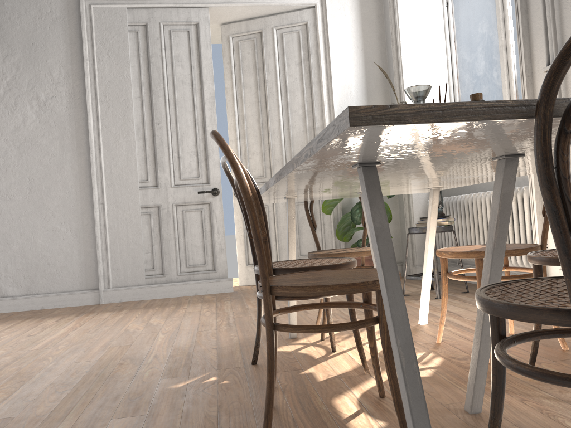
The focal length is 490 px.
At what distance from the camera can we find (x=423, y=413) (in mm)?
979

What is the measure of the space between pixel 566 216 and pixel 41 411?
183cm

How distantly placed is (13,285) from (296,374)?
3.59 metres

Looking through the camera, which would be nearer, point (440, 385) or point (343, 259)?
point (440, 385)

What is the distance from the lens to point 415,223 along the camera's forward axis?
4731 mm

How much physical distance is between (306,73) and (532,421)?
4.23 meters

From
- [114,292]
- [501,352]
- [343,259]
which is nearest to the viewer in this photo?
[501,352]

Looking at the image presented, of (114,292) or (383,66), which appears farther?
(383,66)

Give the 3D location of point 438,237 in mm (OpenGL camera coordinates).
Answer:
(1380, -176, -4473)

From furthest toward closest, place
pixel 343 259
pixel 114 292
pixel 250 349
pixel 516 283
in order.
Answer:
pixel 114 292, pixel 250 349, pixel 343 259, pixel 516 283

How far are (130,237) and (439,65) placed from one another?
11.2 ft

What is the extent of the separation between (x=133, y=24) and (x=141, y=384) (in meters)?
3.86

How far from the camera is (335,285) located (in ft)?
4.29

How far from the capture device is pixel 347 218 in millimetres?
4803

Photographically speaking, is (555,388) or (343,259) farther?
(343,259)

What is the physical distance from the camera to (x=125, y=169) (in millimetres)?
4722

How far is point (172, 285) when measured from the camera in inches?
186

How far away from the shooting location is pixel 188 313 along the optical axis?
3.75 m

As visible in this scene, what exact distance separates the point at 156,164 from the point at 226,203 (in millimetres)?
41431

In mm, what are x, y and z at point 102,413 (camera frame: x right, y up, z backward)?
(-643, -689, -1740)

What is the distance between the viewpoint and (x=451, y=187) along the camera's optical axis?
2615 mm

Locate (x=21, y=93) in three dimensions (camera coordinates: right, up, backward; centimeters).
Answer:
(-246, 116, -461)

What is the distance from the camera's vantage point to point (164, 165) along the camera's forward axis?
479cm
